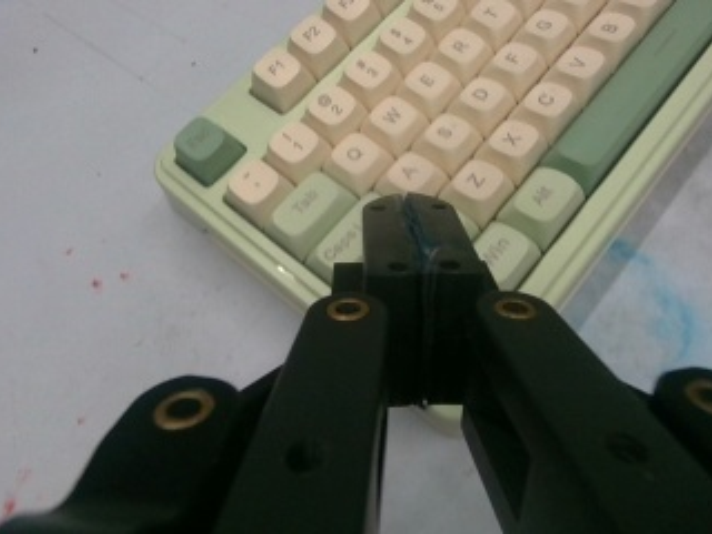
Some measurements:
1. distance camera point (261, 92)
Approximately 17.7 centimetres.
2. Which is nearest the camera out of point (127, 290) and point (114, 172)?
Pretty sure it's point (127, 290).
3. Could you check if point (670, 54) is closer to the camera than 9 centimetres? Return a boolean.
false
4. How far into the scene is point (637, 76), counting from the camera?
Depth: 15.1 centimetres.
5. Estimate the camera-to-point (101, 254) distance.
Estimated at 20.4 centimetres.
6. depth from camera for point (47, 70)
Roughly 26.7 centimetres.
